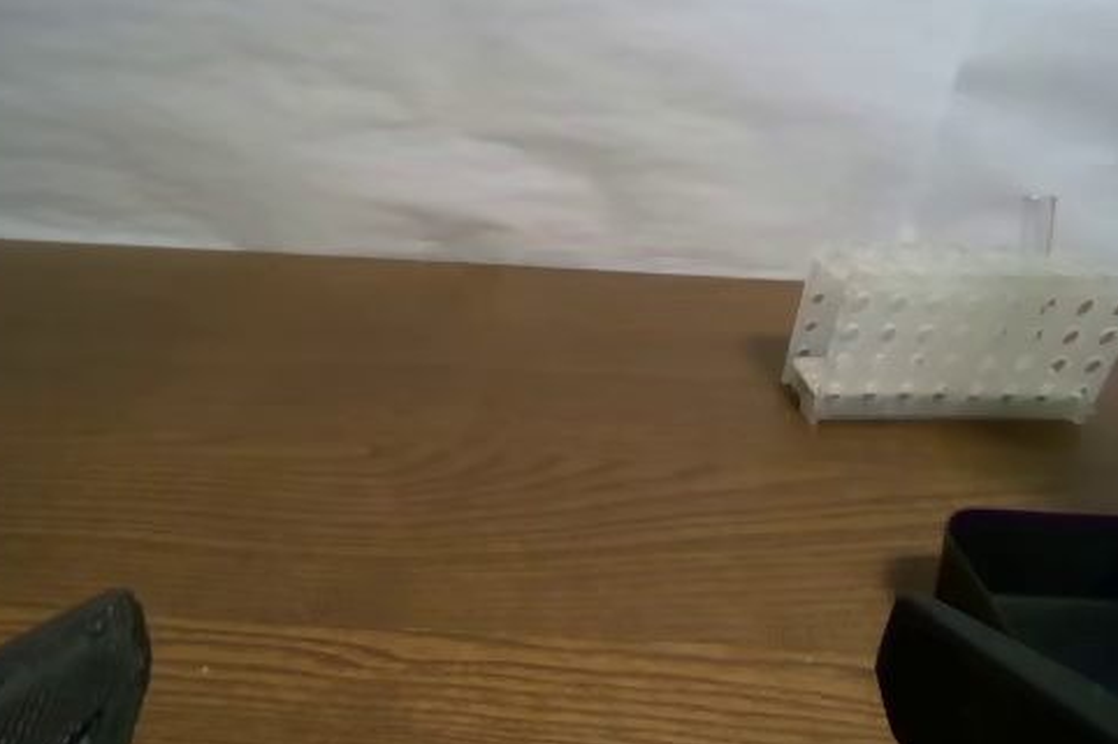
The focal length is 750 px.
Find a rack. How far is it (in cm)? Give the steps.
Location: (966, 337)
Opposite edges: (963, 251), (963, 416)
Size in the image = 416 − 251 = 165 px
Actual size ≈ 10.0 cm
Distance from the camera = focal length × actual size ÷ size in the image = 750 × 10.0 ÷ 165 = 45.5 cm
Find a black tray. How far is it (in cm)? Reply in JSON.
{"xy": [1116, 580], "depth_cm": 33.1}
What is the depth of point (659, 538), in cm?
36.3
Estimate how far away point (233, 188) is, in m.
0.628
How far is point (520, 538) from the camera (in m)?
0.359
